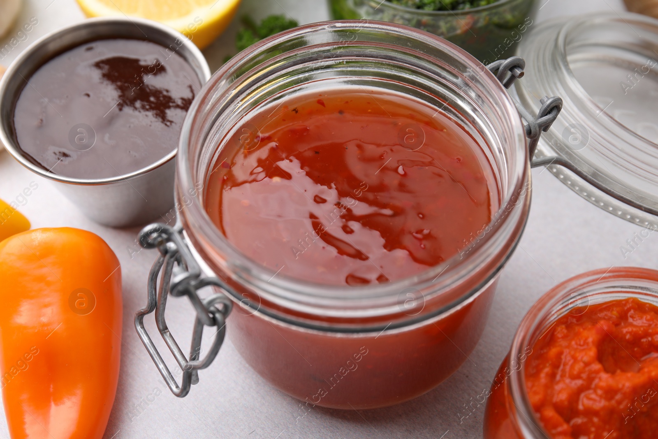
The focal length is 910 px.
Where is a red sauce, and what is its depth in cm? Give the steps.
Pixel: (350, 187)
Edge pixels: (208, 189), (494, 187)
Span in the image = √((494 - 208)² + (189 - 187)²) = 286 px
Physical span ≈ 7.9 cm
Distance from the camera = focal length · physical span / span in the image = 910 · 7.9 / 286 = 25.1 cm
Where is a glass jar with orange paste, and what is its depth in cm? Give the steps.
Pixel: (346, 208)
Edge pixels: (280, 386), (418, 31)
Span in the image = √((418 - 280)² + (386 - 31)²) = 381 px
Physical span ≈ 10.5 cm
Distance from the camera = focal length · physical span / span in the image = 910 · 10.5 / 381 = 25.1 cm
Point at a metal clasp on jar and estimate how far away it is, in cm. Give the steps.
Pixel: (179, 286)
Edge pixels: (167, 226), (189, 391)
Span in the image = √((189 - 167)² + (391 - 226)²) = 166 px
Physical span ≈ 4.3 cm
Distance from the camera = focal length · physical span / span in the image = 910 · 4.3 / 166 = 23.6 cm
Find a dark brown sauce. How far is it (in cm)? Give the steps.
Pixel: (105, 108)
Edge pixels: (16, 136), (197, 78)
Span in the image = √((197 - 16)² + (136 - 78)²) = 190 px
Physical span ≈ 6.5 cm
Distance from the camera = focal length · physical span / span in the image = 910 · 6.5 / 190 = 31.1 cm
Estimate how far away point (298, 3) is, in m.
0.388
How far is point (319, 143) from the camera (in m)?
0.260
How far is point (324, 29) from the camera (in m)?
0.264
